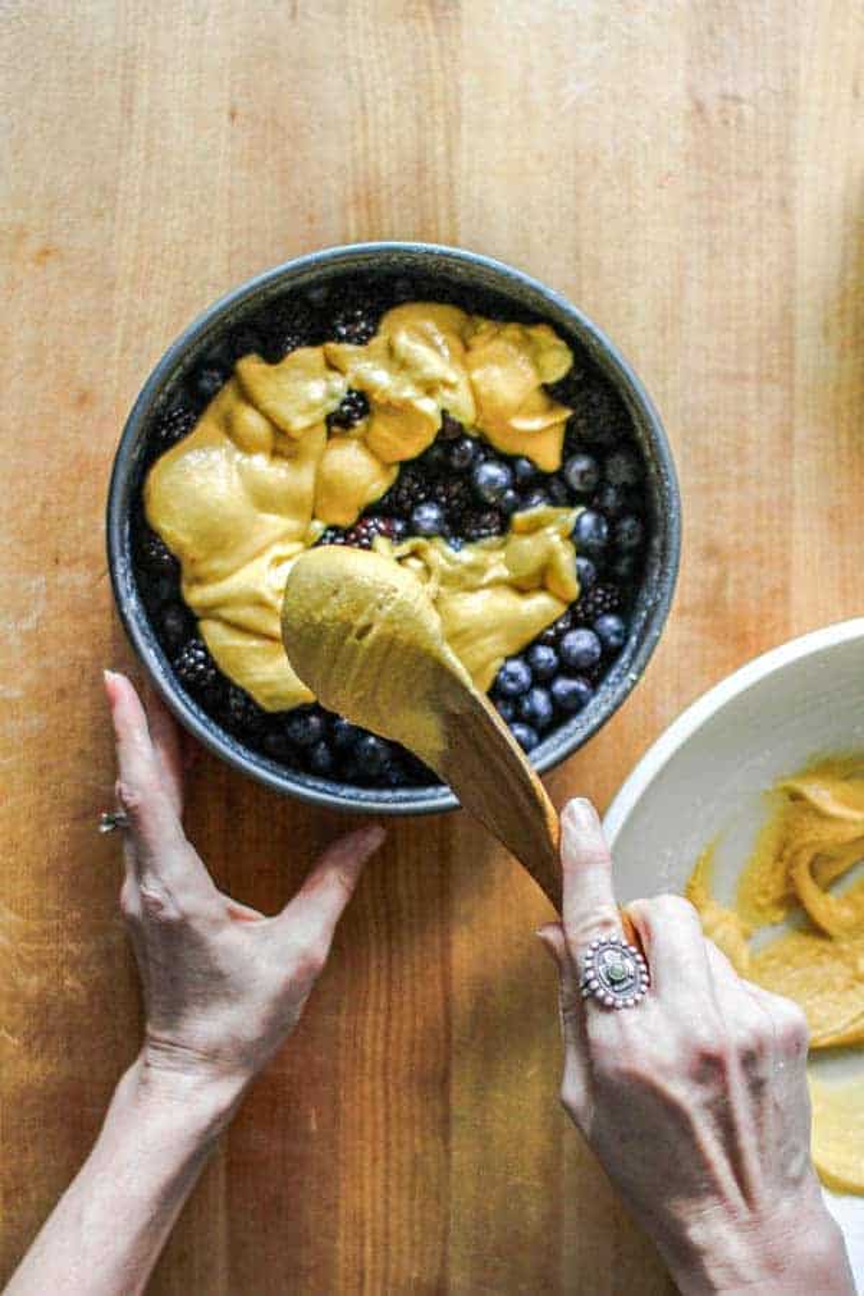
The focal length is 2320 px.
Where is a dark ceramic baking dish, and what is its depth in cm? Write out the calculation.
Pixel: (465, 282)
Opposite edges: (111, 529), (673, 468)
Size in the image = √((673 - 111)² + (529 - 468)²) = 565 px
True size ≈ 23.7 cm
Distance from the camera = focal length × true size / size in the image = 2320 × 23.7 / 565 = 97.3 cm
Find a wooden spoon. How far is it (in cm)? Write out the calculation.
Pixel: (415, 693)
Opposite edges: (300, 558), (559, 912)
Size in the image = √((559 - 300)² + (912 - 558)²) = 439 px
True size ≈ 16.7 cm
Distance from the camera = focal length × true size / size in the image = 2320 × 16.7 / 439 = 88.3 cm
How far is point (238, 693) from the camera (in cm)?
97.9
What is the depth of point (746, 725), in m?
1.033
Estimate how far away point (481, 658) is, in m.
0.978
